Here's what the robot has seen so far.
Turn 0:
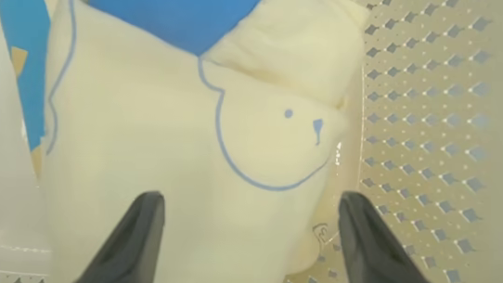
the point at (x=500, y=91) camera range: 14.9cm.
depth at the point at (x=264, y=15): 15.2cm.
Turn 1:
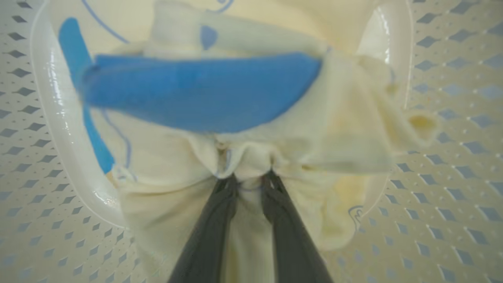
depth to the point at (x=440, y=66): 12.1cm.
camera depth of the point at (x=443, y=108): 13.2cm.
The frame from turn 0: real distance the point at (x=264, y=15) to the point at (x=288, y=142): 4.3cm.
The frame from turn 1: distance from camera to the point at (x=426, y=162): 14.1cm.
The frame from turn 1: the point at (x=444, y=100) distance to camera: 12.9cm.
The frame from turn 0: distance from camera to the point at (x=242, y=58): 15.4cm.
